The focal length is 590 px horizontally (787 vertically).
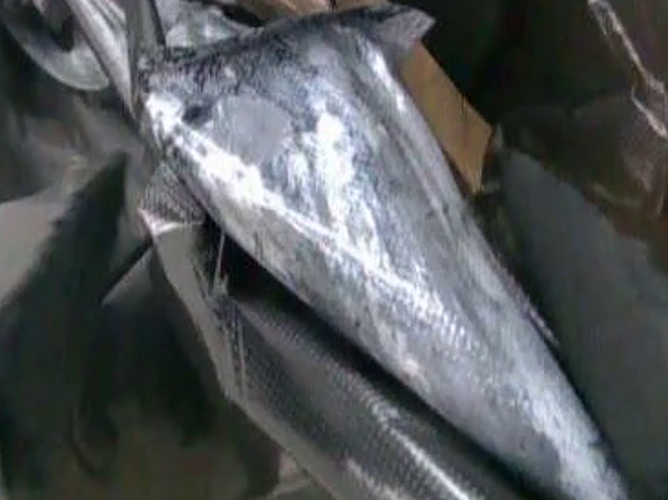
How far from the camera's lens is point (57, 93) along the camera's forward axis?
23.4 cm

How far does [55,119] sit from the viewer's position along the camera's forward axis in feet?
0.767

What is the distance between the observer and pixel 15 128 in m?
0.224

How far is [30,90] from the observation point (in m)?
0.229

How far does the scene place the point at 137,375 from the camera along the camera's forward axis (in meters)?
0.258

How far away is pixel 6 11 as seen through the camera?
22.1 centimetres

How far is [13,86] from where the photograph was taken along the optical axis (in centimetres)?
22.4
